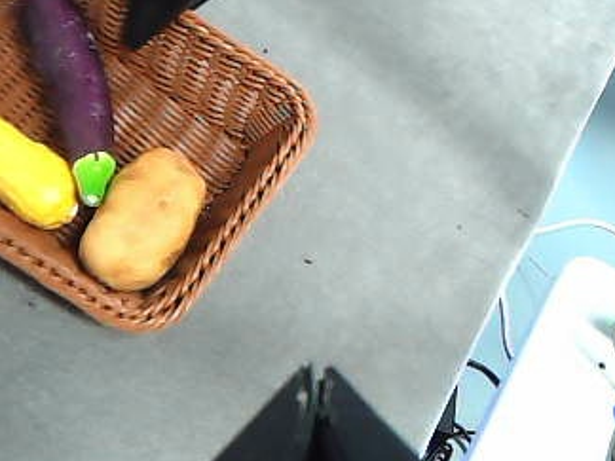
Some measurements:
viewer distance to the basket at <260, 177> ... 54.8 cm
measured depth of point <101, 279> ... 50.6 cm
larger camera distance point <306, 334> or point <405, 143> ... point <405, 143>
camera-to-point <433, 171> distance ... 66.1 cm
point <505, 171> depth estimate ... 67.8 cm
